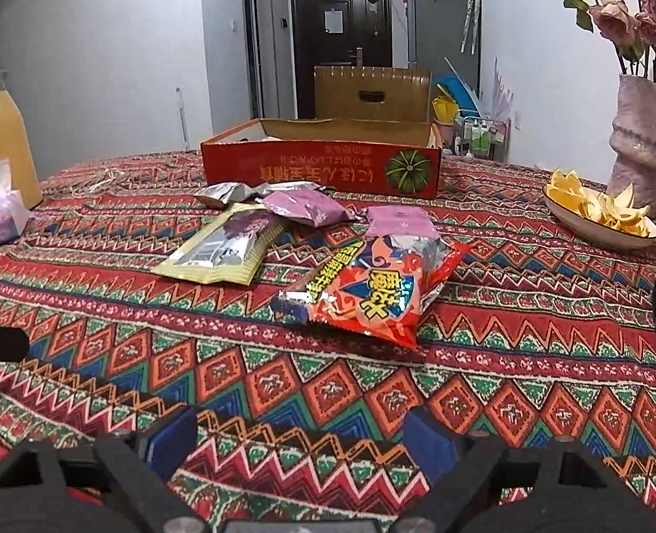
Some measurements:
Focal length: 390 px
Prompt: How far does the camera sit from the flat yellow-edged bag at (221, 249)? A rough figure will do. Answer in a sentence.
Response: I'd estimate 34 centimeters.

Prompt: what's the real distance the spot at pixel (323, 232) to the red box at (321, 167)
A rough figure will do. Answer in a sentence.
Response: That's roughly 13 centimeters.

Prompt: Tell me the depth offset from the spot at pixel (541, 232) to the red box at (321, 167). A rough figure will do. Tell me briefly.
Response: 8 centimeters farther.

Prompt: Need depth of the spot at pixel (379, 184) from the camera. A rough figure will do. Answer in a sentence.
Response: The camera is 49 centimeters from the spot at pixel (379, 184).

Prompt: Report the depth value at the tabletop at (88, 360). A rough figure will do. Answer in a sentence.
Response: It's roughly 23 centimeters from the lens.

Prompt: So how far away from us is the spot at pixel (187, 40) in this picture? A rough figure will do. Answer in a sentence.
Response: The spot at pixel (187, 40) sits about 242 centimeters away.

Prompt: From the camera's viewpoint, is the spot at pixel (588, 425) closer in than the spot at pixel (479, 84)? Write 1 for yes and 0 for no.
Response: 1

